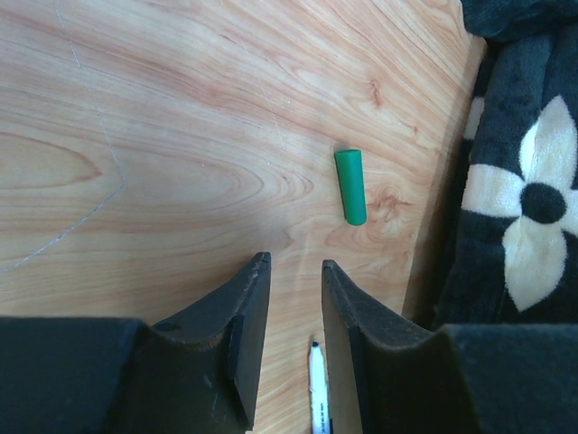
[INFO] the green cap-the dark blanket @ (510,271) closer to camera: The green cap
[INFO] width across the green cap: 1.1 cm
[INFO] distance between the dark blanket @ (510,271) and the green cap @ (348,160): 16.3 cm
